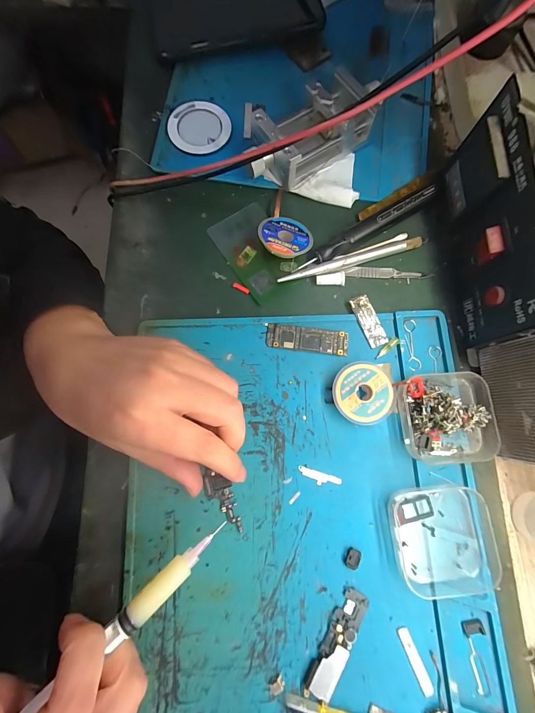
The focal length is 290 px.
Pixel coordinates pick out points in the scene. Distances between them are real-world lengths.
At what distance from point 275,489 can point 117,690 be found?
127mm

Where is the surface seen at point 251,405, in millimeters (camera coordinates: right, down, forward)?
(-13, 37, 225)

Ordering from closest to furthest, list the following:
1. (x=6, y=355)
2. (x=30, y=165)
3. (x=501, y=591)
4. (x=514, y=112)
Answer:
(x=514, y=112) → (x=501, y=591) → (x=6, y=355) → (x=30, y=165)

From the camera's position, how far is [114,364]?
0.580 ft

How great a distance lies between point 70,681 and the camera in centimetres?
13.4

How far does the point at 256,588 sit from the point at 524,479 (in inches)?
8.27

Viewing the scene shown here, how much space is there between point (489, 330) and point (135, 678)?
299 mm

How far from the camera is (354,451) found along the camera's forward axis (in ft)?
0.720

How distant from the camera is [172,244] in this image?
0.254 meters

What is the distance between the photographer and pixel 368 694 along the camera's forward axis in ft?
0.615

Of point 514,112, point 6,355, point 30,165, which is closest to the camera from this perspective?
point 514,112

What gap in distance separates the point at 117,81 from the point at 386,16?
90.3cm

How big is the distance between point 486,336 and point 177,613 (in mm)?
285

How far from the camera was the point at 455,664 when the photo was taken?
19.0 centimetres

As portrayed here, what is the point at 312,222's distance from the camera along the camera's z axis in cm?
27.3

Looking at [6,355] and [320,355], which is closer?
[320,355]

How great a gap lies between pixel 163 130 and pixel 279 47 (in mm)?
136

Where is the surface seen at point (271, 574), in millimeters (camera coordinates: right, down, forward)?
(3, 149, 201)

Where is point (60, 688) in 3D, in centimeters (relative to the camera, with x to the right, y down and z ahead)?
(-9.3, 14.9, 13.2)

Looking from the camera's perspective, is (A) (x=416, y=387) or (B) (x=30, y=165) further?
(B) (x=30, y=165)

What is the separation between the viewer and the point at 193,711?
7.23 inches

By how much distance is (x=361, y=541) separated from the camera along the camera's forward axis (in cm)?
20.5

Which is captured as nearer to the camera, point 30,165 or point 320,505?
point 320,505
